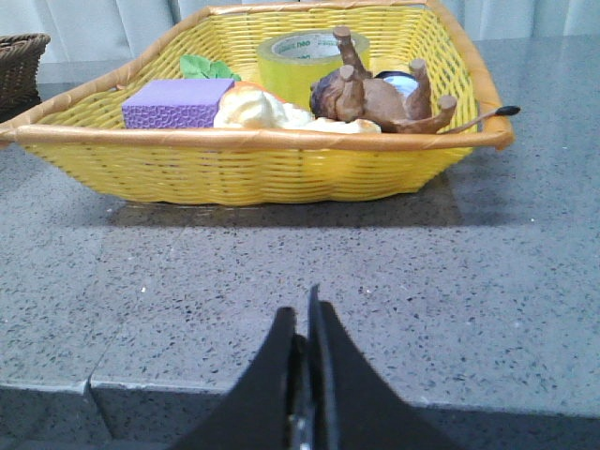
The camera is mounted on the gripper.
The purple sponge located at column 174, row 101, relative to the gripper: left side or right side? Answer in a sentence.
To reach the purple sponge located at column 174, row 101, the hand has to go left.

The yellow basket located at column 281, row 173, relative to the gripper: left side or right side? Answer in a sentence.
To reach the yellow basket located at column 281, row 173, the hand has to go left.

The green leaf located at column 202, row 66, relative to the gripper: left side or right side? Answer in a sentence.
To reach the green leaf located at column 202, row 66, the hand has to go left.

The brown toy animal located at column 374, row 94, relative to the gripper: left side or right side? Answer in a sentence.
To reach the brown toy animal located at column 374, row 94, the hand has to go right.

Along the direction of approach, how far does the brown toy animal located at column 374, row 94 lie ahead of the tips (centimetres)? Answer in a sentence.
The approach-axis offset between the TCP and the brown toy animal located at column 374, row 94 is 19.0 cm.

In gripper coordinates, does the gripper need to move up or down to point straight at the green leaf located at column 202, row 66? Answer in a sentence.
In the gripper's own frame, pointing straight at the green leaf located at column 202, row 66 requires the gripper to move up.

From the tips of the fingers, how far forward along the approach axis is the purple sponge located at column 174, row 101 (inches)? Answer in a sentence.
The approach depth from the fingertips to the purple sponge located at column 174, row 101 is about 7.5 in.

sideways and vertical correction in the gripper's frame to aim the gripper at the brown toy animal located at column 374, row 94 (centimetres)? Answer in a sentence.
The alignment correction needed for the brown toy animal located at column 374, row 94 in the gripper's frame is 4.2 cm to the right and 4.1 cm up.

